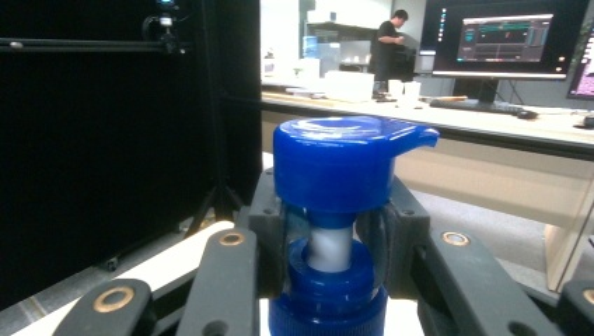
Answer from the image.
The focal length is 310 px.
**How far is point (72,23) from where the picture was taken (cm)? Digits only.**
105.7

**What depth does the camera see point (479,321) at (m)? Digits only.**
0.051

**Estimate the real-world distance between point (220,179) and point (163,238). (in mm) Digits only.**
446

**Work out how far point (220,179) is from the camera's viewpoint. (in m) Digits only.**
1.611

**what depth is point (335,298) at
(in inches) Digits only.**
3.2

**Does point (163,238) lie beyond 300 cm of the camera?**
No

